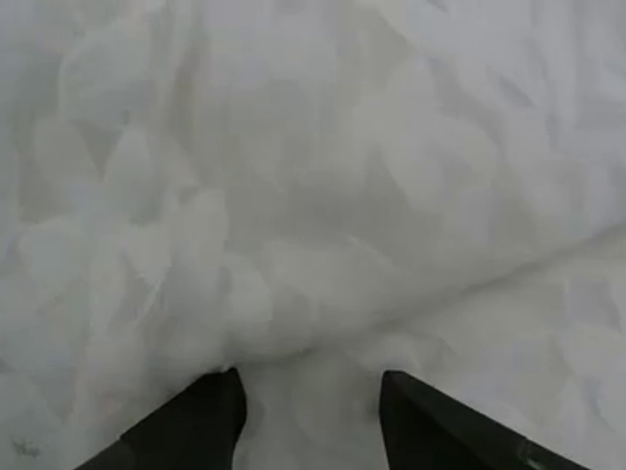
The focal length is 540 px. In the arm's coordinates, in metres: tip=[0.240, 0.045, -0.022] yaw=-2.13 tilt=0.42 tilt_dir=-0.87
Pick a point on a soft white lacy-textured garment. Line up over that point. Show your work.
Soft white lacy-textured garment: at (74, 200)
Going straight down, the gripper lands at: (300, 399)
Gap right in the picture ≈ -0.044 m
Gap up in the picture ≈ 0.038 m
Picture right, in the arm's axes = (cos(yaw), sin(yaw)) = (cos(-2.13), sin(-2.13)) = (-0.531, -0.848)
Picture up, in the arm's axes = (-sin(yaw), cos(yaw)) = (0.848, -0.531)
Move = gap right × picture right + gap up × picture up = -0.044 × (-0.531, -0.848) + 0.038 × (0.848, -0.531) = (0.056, 0.017) m
Target = tip + move = (0.240, 0.045) + (0.056, 0.017) = (0.296, 0.062) m
Length of the move = √(0.056² + 0.017²) = 0.059 m
Lined up already (within 0.02 m)? 0.059 ≥ 0.02, so no
